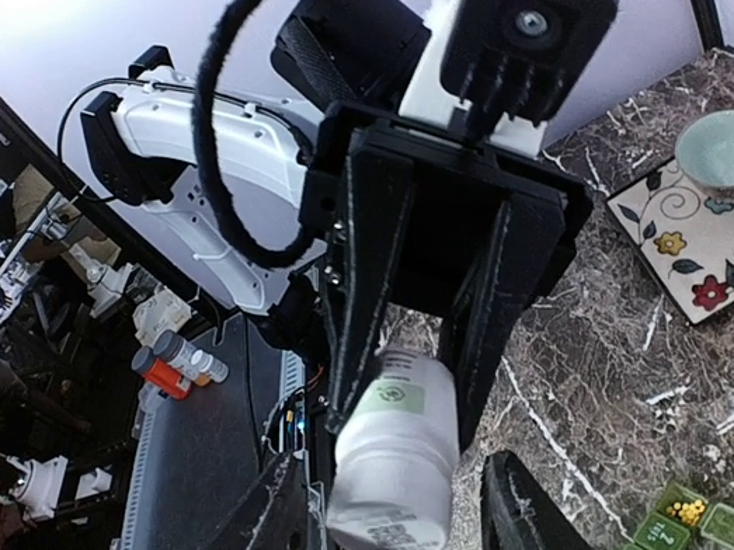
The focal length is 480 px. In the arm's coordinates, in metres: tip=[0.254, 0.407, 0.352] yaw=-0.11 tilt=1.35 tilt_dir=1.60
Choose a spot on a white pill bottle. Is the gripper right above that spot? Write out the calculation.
White pill bottle: pixel (397, 445)
Where the gripper would land: (394, 473)
Gap right in the image ≈ 0.005 m
Gap up in the image ≈ 0.004 m
Image right, in the arm's axes = (cos(yaw), sin(yaw)) = (cos(-0.11), sin(-0.11)) = (0.994, -0.110)
Image up, in the arm's axes = (-sin(yaw), cos(yaw)) = (0.110, 0.994)
Move = gap right * image right + gap up * image up = 0.005 * (0.994, -0.110) + 0.004 * (0.110, 0.994) = (0.005, 0.003) m
Target = tip + move = (0.254, 0.407) + (0.005, 0.003) = (0.259, 0.410) m
Distance to move = sqrt(0.005^2 + 0.003^2) = 0.006 m
Lined up (within 0.02 m)? 0.006 < 0.02, so yes
